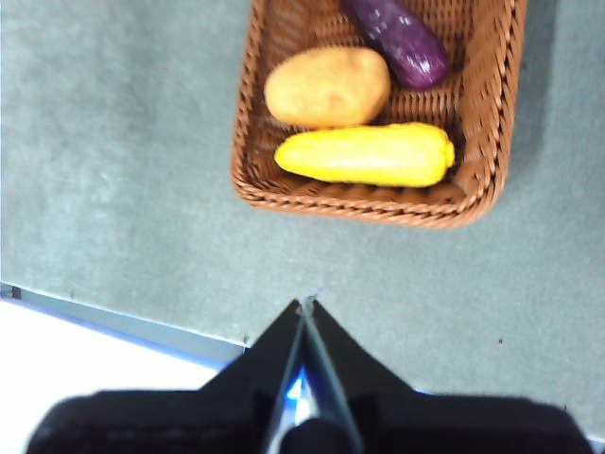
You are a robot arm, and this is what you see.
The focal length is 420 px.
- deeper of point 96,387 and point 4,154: Point 4,154.
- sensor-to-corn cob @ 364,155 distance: 30.1 cm.
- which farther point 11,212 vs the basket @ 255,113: Point 11,212.
